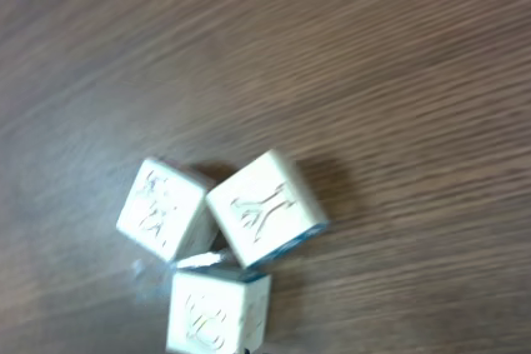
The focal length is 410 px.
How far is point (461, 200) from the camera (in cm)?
14.4
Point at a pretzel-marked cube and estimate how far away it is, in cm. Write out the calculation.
Pixel: (165, 219)
Opposite edges: (128, 194), (216, 231)
Size in pixels = sqrt((216 - 128)**2 + (231 - 194)**2) = 95 px
Actual size ~ 3.8 cm
Depth = focal length * actual size / size in pixels = 410 * 3.8 / 95 = 16.4 cm
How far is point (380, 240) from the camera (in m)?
0.154
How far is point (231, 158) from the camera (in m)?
0.175
